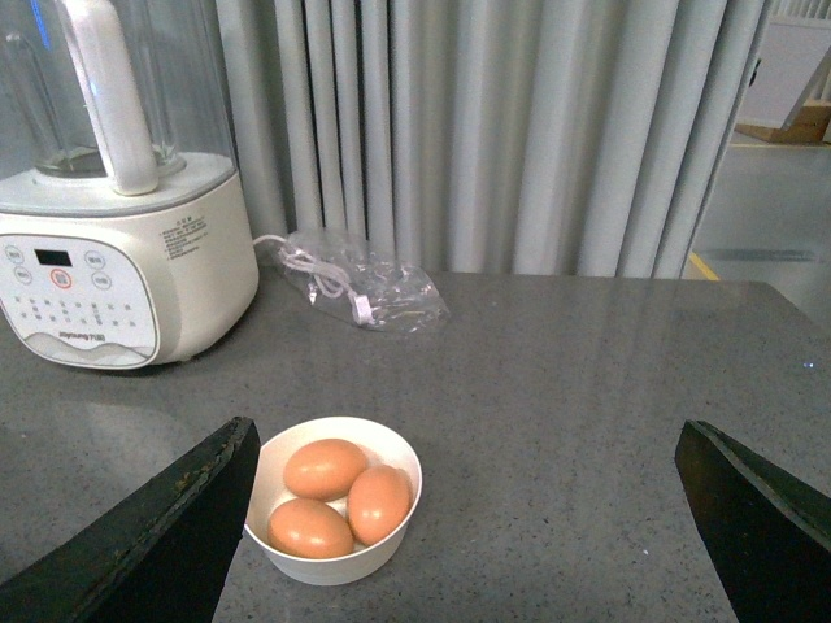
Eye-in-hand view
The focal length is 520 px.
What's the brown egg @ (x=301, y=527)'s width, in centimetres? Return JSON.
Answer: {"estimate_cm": 3.4}
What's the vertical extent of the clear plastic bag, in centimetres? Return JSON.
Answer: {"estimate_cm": 3.9}
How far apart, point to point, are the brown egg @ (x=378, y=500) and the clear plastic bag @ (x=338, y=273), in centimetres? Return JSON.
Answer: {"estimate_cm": 38.3}
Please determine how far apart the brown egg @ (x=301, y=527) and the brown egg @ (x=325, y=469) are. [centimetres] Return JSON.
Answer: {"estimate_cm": 5.2}
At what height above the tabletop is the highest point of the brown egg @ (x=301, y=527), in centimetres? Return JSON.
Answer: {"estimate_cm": 4.2}
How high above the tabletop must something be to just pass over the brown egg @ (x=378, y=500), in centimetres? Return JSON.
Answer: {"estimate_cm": 4.2}
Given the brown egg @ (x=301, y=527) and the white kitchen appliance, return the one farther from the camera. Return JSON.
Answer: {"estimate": "white kitchen appliance"}
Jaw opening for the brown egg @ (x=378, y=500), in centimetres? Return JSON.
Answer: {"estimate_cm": 5.3}
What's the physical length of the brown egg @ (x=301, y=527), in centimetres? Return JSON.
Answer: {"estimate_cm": 5.2}
